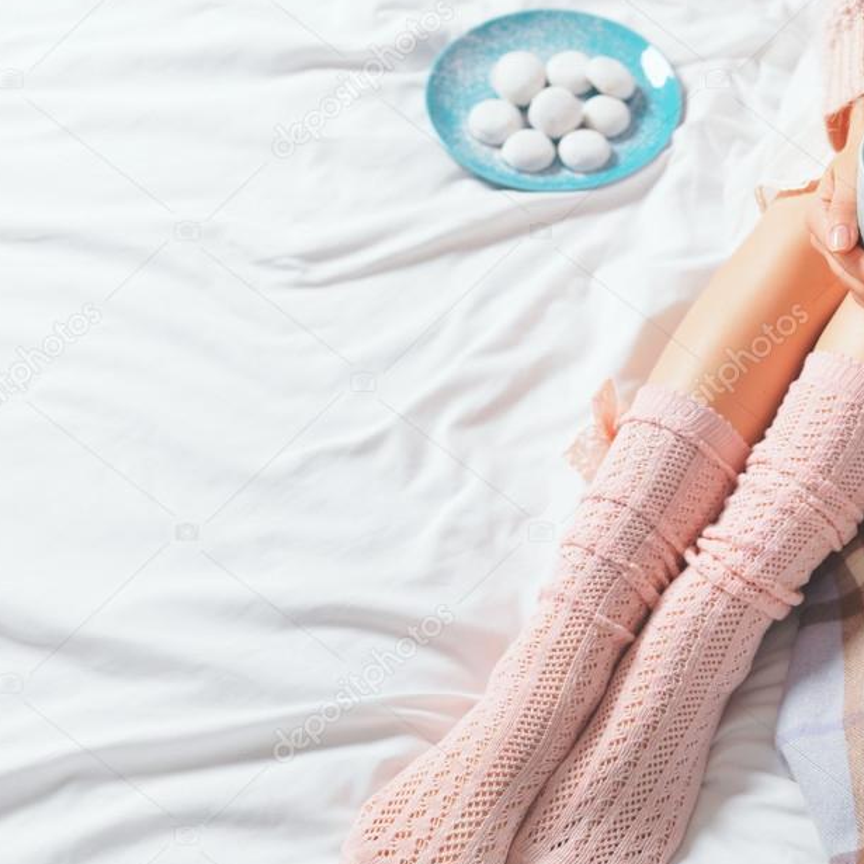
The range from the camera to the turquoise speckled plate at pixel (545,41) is 1.43 meters.
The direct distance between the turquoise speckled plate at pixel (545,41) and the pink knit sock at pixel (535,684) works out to 0.63 meters.
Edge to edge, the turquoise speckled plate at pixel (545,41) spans 0.22 meters.
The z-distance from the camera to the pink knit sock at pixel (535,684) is 1.07 meters.
